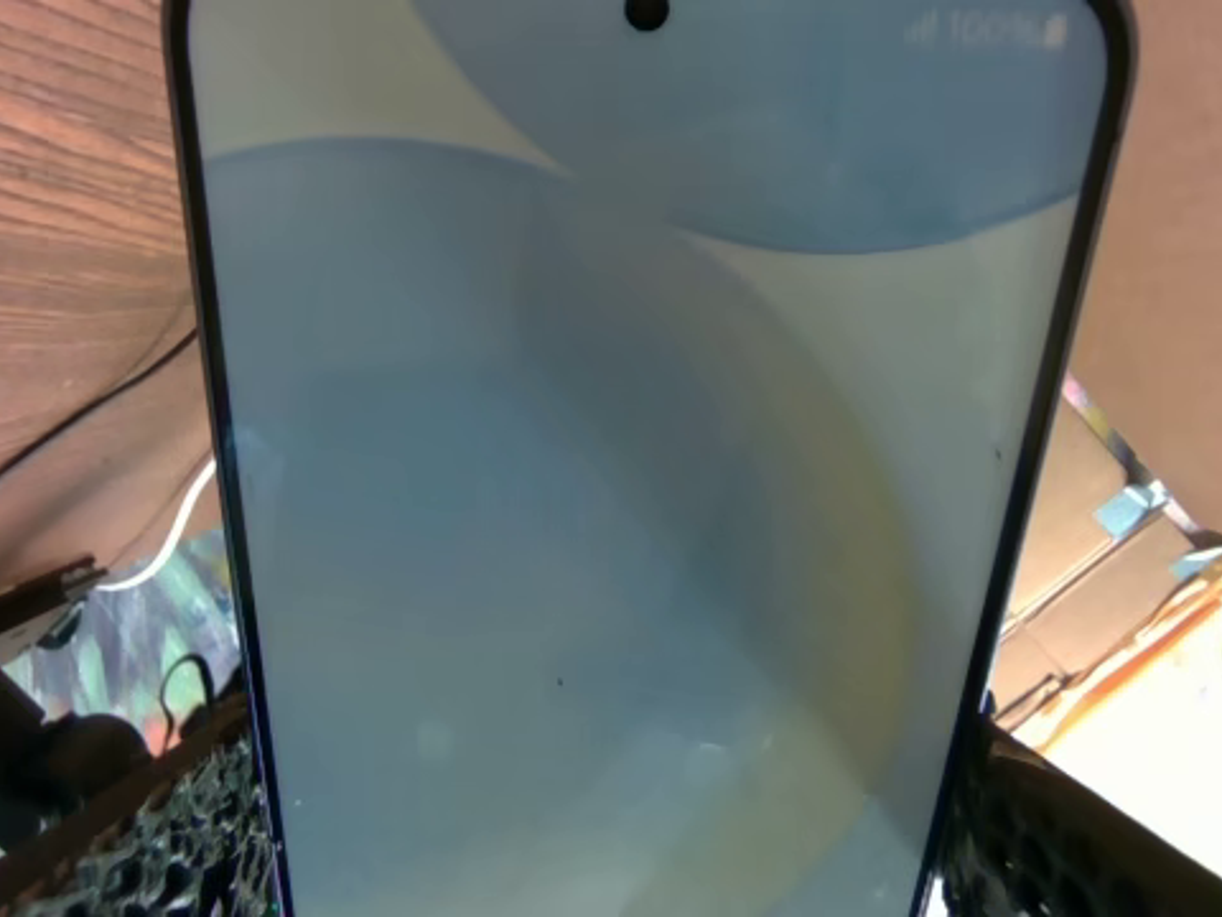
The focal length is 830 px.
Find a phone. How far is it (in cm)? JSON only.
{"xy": [637, 253], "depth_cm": 6.9}
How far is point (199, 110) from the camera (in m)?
0.066
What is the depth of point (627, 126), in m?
0.065
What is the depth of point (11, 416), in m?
0.383
